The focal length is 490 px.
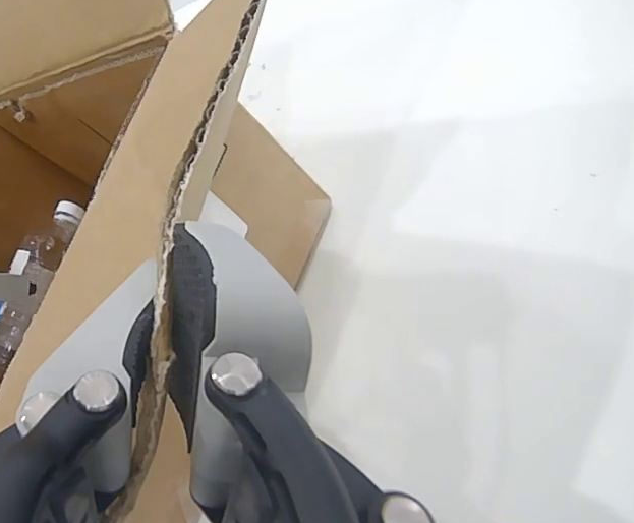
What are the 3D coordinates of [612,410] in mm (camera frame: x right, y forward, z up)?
(114, 221, -58)

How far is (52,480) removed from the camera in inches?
2.45

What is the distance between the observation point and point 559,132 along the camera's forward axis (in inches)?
11.18

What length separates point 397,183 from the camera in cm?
32.0

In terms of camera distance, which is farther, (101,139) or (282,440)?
(101,139)

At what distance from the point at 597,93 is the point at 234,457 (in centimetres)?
28.1

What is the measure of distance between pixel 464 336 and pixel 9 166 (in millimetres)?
388

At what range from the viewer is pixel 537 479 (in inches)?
8.71

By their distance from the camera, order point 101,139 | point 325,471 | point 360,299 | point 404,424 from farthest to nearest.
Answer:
point 101,139 > point 360,299 > point 404,424 > point 325,471

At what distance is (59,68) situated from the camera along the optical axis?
29.7 cm

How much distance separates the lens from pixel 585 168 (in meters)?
0.27

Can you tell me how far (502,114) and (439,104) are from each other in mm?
41

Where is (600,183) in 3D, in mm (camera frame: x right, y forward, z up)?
(130, 263, 36)

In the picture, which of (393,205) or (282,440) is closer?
(282,440)

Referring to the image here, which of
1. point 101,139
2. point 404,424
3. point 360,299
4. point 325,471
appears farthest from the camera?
point 101,139

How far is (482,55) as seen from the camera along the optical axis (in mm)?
329

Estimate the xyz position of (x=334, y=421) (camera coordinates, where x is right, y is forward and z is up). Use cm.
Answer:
(0.8, 27.1, -8.5)

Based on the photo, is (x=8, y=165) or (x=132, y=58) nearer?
(x=132, y=58)

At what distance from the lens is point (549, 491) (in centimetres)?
21.7

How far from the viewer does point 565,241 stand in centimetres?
25.9

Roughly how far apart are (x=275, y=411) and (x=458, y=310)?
20.5 centimetres

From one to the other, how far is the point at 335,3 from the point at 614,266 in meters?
0.31

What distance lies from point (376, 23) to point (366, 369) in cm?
26.7
